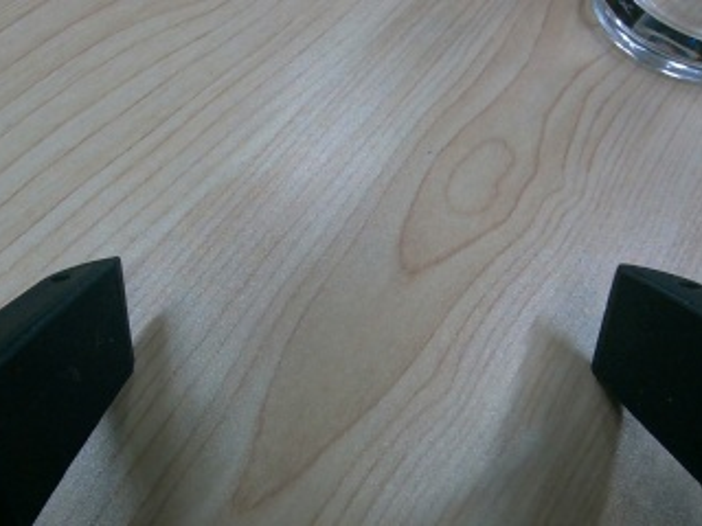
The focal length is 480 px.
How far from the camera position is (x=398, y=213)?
0.11 meters

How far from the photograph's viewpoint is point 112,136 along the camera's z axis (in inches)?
4.57

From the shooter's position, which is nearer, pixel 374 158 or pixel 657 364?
pixel 657 364

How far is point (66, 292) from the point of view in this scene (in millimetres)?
66

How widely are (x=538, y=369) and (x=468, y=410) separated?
17mm

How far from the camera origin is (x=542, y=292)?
0.345ft

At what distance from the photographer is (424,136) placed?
121 millimetres

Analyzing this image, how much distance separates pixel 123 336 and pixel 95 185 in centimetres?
4.9

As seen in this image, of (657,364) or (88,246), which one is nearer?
(657,364)

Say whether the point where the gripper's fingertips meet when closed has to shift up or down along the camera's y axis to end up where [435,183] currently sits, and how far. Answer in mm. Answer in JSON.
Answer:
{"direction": "up", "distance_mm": 27}

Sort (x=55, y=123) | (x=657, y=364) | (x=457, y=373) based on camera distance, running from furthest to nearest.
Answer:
(x=55, y=123) > (x=457, y=373) > (x=657, y=364)

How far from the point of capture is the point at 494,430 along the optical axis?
0.09 metres

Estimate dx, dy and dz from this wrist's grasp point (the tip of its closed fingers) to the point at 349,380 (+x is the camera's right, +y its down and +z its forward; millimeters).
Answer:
(-2, 16, -19)

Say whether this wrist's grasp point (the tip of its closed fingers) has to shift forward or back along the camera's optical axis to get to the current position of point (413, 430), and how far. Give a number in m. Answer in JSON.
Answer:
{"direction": "back", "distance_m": 0.022}

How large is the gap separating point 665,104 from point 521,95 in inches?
1.49

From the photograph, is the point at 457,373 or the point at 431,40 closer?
the point at 457,373

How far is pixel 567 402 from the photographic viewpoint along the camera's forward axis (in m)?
0.10

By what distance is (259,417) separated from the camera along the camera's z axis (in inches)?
3.56

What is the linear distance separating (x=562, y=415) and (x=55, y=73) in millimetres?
149

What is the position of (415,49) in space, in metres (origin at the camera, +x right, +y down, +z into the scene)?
(0.018, -0.060, 0.134)

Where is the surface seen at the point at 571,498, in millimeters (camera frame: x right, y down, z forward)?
(40, 43, 88)

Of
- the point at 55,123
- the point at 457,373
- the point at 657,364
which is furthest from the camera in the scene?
the point at 55,123

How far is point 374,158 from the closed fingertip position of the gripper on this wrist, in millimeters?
33

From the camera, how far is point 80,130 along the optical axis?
0.382 ft

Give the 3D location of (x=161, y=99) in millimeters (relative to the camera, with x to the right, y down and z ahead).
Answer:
(-50, -43, 122)

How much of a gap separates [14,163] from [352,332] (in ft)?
0.30

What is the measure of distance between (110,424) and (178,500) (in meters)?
0.02
